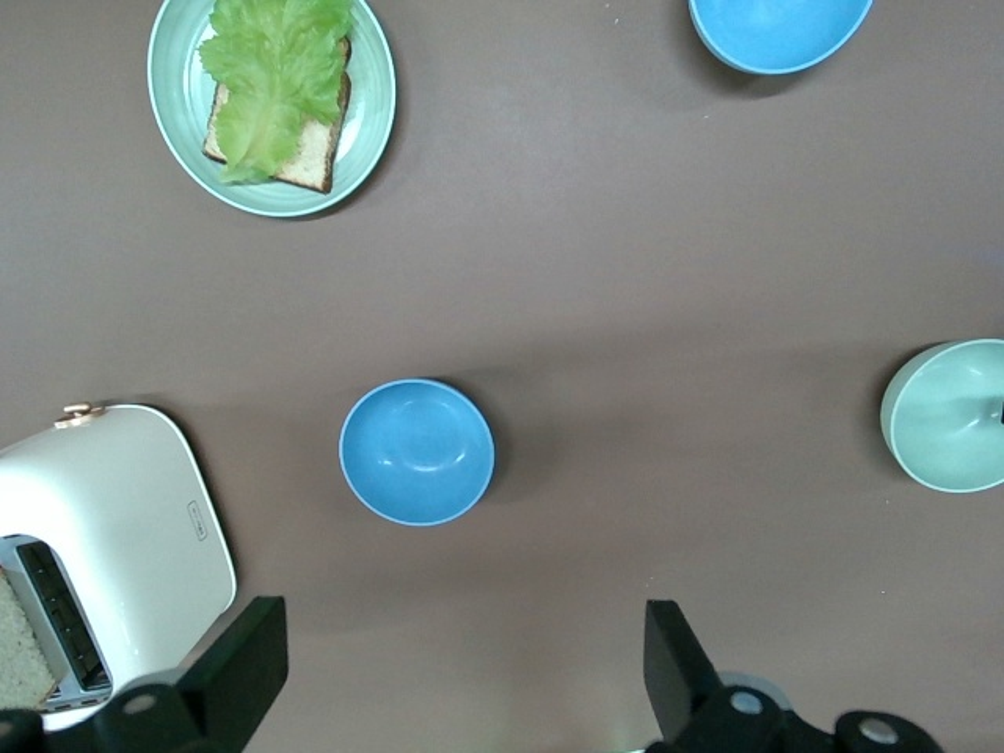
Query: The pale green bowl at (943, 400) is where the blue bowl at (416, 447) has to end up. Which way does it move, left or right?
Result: right
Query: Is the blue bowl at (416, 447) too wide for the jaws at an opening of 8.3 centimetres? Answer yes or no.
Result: yes
